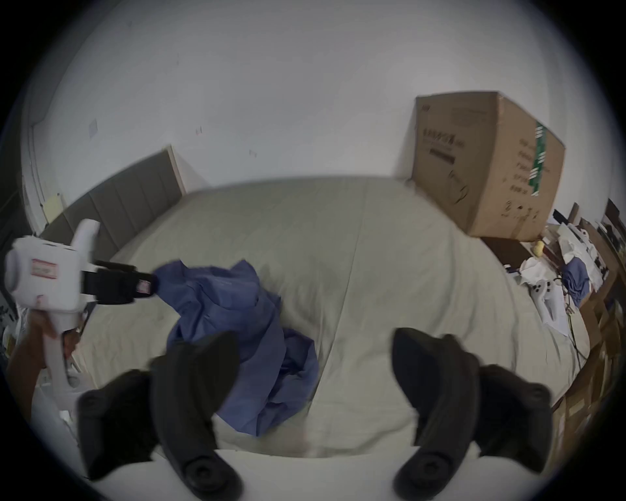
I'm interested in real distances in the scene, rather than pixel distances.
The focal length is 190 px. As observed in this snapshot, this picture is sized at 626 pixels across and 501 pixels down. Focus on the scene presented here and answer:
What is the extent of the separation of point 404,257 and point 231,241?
0.495 m

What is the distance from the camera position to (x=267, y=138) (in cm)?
88.5

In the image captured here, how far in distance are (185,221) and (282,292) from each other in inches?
24.69

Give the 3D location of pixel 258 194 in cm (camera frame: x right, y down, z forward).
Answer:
(-25.4, -26.6, 82.6)

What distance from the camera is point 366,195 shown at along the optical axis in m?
0.729

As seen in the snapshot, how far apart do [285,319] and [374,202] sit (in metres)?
0.558

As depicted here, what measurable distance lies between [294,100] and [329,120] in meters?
0.210

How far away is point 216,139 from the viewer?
2.888ft

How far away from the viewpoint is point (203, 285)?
0.753 feet

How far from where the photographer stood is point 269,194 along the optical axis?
0.808 meters

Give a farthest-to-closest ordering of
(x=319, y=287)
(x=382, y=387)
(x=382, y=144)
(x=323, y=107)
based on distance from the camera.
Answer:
1. (x=382, y=144)
2. (x=323, y=107)
3. (x=319, y=287)
4. (x=382, y=387)

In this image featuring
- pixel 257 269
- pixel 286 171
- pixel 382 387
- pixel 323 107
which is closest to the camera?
pixel 382 387

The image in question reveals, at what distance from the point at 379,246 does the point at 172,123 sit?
4.525 feet

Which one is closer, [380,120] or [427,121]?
[427,121]

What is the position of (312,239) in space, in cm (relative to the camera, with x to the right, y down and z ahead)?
(-0.1, -3.1, 50.9)

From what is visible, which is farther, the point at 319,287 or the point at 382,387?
the point at 319,287

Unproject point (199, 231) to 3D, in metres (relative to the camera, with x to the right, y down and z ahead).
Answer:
(-0.419, -0.071, 0.603)

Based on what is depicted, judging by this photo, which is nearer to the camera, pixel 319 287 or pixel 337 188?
pixel 319 287

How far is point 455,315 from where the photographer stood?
285 mm

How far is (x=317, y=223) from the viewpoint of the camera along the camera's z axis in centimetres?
57.5

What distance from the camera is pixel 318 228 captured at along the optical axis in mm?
551

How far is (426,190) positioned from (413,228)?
0.413 metres

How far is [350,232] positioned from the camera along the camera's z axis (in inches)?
20.62
